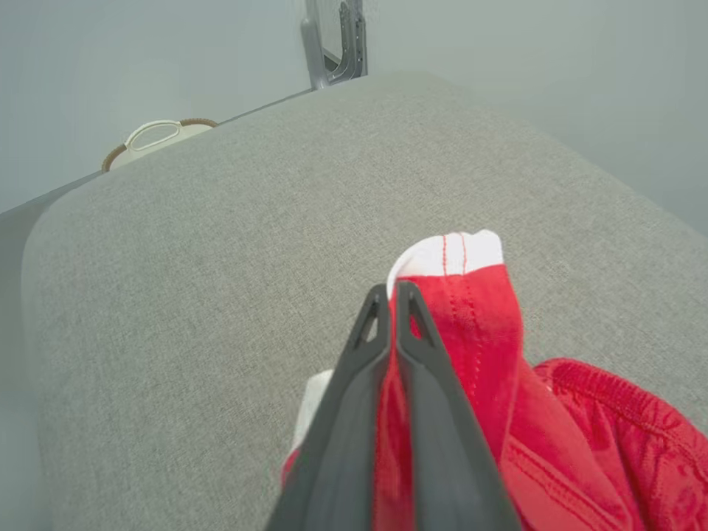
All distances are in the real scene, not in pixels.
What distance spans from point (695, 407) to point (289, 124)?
39.4cm

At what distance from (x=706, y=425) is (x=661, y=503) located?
66 mm

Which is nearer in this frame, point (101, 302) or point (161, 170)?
point (101, 302)

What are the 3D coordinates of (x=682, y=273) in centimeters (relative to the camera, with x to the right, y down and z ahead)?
(23.5, 0.6, 23.9)

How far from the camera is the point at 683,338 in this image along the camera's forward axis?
0.207m

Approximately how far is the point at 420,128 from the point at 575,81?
35.9 centimetres

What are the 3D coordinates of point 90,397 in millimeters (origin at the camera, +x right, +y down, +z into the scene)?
(-167, 84, 237)

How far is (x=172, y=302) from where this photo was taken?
0.855 feet

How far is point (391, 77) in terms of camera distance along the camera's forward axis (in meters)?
0.430

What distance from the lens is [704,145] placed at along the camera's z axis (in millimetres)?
427

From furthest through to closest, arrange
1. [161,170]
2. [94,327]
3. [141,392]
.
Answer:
[161,170] → [94,327] → [141,392]

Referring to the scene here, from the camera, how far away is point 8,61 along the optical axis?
0.622 m

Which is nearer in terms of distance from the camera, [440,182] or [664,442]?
[664,442]

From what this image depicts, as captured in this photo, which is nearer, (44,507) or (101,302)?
(44,507)

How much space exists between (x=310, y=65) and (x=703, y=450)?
1000mm

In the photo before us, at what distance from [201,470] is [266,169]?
24.0cm

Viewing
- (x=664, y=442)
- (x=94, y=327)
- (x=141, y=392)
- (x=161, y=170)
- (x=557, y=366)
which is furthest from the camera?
(x=161, y=170)

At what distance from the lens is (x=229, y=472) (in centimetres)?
19.5

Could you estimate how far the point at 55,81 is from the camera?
678mm

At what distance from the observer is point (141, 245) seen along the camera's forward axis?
11.67 inches

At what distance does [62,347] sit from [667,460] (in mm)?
365

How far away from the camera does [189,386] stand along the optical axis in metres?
0.225

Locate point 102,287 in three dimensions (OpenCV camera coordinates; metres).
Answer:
(-0.186, 0.017, 0.279)
